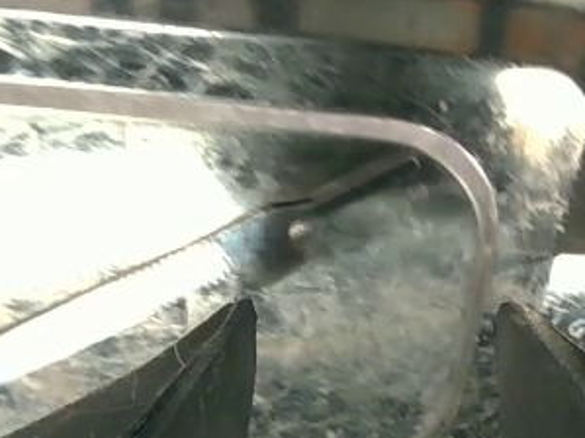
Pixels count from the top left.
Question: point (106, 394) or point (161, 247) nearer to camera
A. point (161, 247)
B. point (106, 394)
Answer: B

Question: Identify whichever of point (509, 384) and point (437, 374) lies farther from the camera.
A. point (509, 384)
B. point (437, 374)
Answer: B

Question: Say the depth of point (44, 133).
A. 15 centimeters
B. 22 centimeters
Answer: A

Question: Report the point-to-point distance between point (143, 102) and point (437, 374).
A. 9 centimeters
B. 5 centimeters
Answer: A

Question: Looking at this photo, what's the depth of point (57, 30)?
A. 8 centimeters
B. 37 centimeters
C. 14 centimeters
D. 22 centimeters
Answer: C

